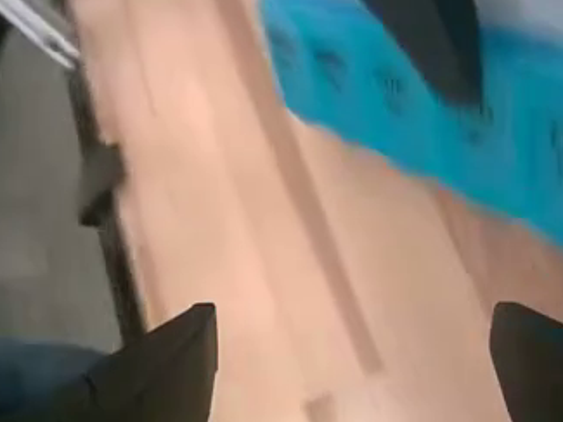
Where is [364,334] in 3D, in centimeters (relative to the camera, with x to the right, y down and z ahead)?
(3.0, 4.5, 20.1)

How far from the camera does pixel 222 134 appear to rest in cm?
26.8

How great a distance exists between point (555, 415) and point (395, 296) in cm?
11.1

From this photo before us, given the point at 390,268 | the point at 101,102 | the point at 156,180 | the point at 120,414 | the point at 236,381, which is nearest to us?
the point at 120,414

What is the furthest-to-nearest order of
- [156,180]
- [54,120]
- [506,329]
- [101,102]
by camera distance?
[54,120], [101,102], [156,180], [506,329]

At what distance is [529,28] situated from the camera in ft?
0.382

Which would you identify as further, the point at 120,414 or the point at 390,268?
the point at 390,268

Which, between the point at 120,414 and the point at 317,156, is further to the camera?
the point at 317,156

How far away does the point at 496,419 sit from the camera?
0.164 metres

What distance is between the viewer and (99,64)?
1.189 ft

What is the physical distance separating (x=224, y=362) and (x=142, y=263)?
0.279 ft

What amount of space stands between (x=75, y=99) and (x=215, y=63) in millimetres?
154

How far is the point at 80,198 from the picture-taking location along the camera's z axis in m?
0.355

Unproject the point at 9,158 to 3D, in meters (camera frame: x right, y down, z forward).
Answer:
(-1.254, -0.242, 2.648)

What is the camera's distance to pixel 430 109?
140 millimetres

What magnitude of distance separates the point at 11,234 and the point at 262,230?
263.8 cm

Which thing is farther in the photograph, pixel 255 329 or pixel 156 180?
pixel 156 180

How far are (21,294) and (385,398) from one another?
2.566 meters

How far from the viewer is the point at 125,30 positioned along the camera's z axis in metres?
0.341

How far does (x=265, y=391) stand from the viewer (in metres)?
0.237

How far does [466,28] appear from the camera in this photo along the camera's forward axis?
0.380 feet

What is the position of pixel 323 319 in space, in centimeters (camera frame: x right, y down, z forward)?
(1.6, 4.2, 21.6)

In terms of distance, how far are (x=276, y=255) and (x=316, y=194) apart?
33 millimetres
